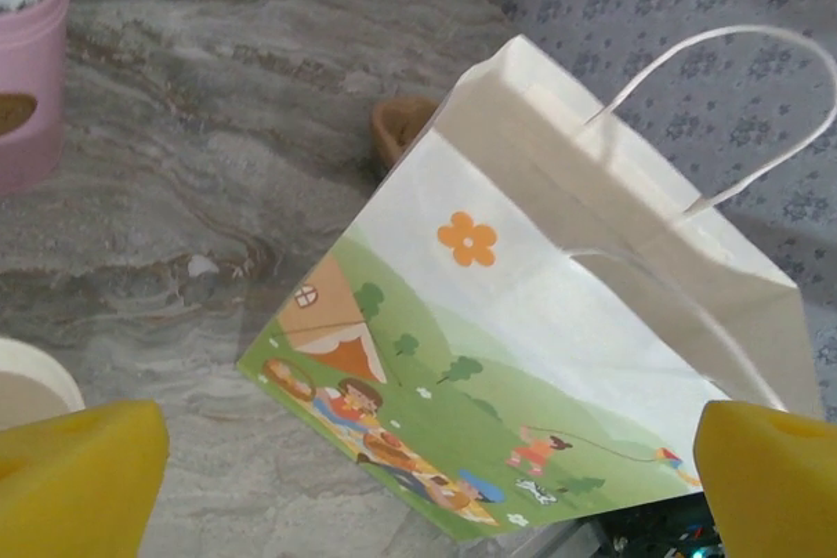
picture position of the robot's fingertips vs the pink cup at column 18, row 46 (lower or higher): lower
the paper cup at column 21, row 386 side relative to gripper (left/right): left
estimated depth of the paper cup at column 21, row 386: 228 millimeters
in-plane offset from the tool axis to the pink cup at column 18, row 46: left 208 millimeters; up 37 millimeters
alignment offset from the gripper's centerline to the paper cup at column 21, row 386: left 173 millimeters; down 88 millimeters
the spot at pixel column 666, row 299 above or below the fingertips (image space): above
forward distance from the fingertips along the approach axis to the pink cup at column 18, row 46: 213 millimeters
